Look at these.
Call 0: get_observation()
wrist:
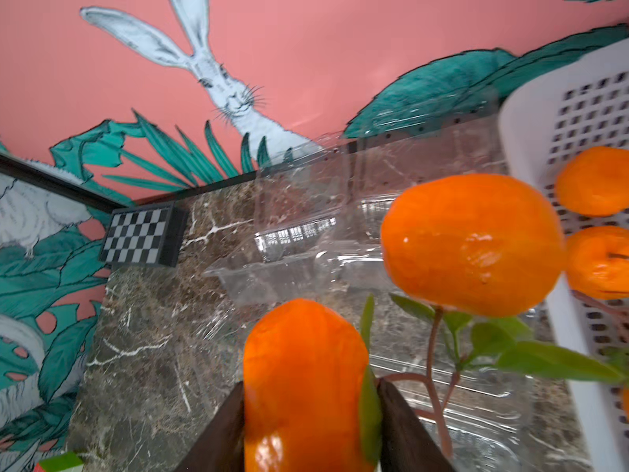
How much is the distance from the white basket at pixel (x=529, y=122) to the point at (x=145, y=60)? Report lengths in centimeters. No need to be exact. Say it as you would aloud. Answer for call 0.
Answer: forty-four centimetres
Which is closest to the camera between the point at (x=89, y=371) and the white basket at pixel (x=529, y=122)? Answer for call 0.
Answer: the white basket at pixel (x=529, y=122)
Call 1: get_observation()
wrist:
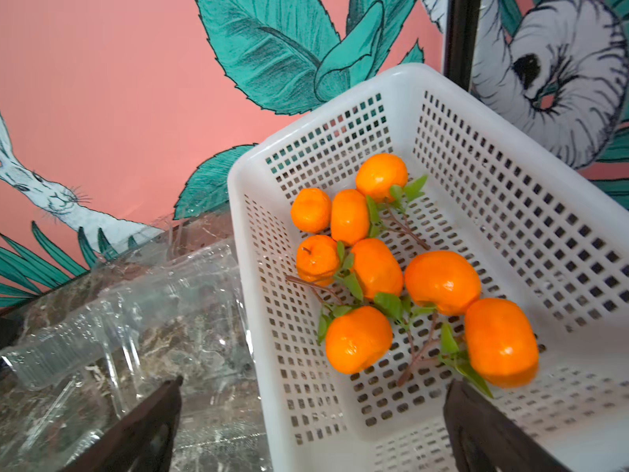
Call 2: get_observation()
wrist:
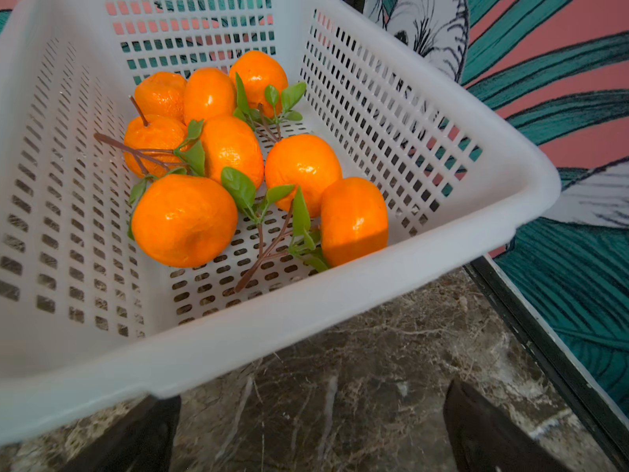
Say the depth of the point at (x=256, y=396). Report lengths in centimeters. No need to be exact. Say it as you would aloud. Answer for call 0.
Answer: eight centimetres
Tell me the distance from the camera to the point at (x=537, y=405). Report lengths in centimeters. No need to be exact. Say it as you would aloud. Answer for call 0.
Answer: twenty-four centimetres
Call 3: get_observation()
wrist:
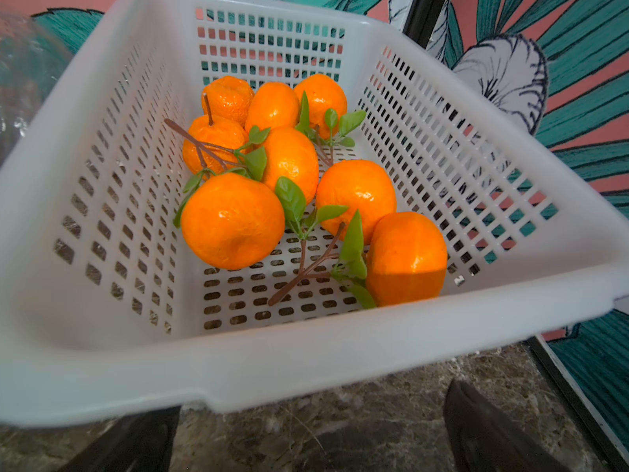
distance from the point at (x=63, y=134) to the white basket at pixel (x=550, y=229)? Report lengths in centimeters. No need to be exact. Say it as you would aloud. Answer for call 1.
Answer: fifty-six centimetres
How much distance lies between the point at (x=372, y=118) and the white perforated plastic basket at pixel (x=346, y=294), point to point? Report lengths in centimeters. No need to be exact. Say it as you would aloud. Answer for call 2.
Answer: nineteen centimetres
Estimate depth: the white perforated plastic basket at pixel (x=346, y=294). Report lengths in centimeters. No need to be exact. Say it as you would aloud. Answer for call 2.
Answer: ten centimetres
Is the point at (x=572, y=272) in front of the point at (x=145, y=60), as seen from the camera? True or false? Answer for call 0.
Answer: true
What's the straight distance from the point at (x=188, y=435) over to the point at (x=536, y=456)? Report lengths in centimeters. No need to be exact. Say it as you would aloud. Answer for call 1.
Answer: thirty-five centimetres
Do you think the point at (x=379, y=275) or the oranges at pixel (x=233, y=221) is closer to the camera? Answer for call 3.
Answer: the oranges at pixel (x=233, y=221)
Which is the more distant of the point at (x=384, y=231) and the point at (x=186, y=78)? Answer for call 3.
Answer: the point at (x=186, y=78)
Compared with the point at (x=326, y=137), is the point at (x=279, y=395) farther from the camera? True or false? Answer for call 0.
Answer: false
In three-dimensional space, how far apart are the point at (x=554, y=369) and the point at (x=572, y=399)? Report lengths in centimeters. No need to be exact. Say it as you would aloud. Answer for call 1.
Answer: five centimetres
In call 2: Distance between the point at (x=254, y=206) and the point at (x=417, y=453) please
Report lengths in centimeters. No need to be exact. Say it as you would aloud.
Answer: nineteen centimetres
